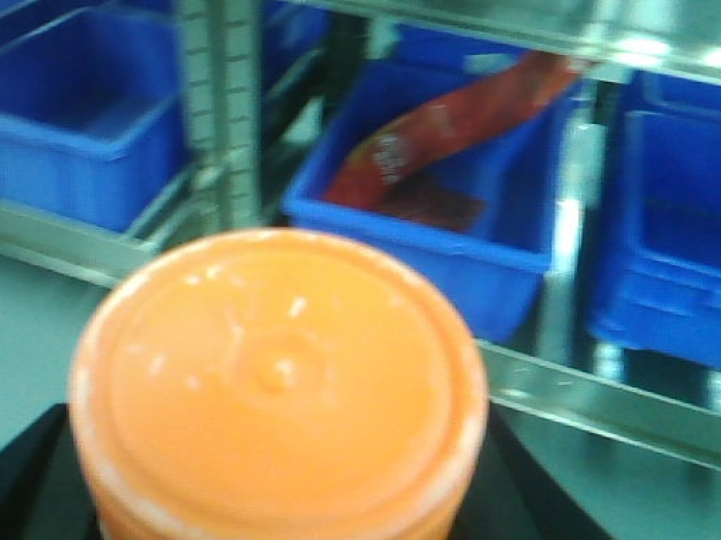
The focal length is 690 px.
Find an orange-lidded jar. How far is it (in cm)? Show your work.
Position in the image: (278, 379)
Edges: (71, 422), (486, 422)
Size in pixels = 486 − 71 = 415 px
Physical size ≈ 5.1 cm
Distance from the camera = focal length × physical size / size in pixels = 690 × 5.1 / 415 = 8.5 cm
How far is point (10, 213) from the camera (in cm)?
125.3
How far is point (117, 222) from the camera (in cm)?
117.9
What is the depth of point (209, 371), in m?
0.089
